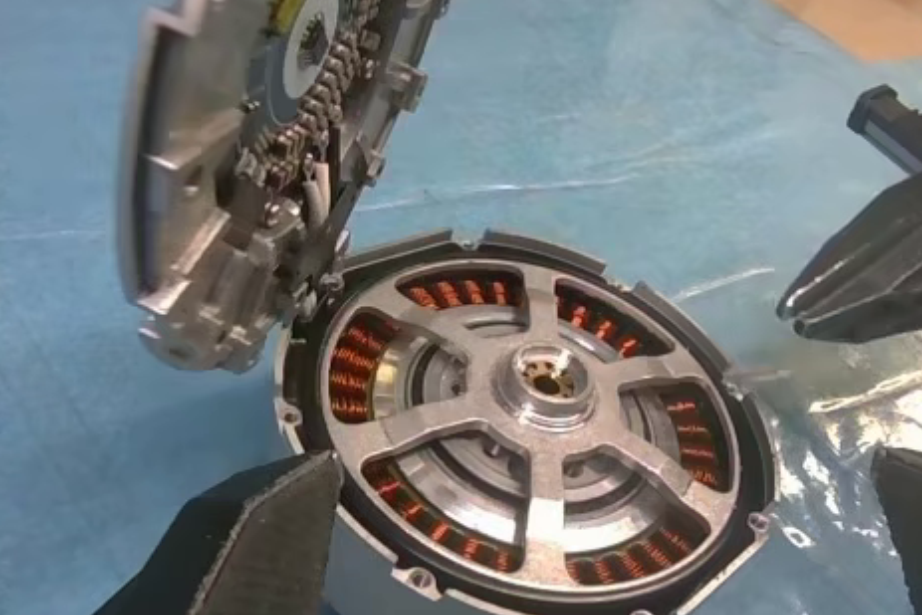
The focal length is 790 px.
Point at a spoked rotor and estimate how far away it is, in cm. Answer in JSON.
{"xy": [530, 446], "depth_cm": 13.6}
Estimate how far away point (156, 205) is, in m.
0.09
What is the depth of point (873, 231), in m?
0.17
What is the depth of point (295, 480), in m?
0.09
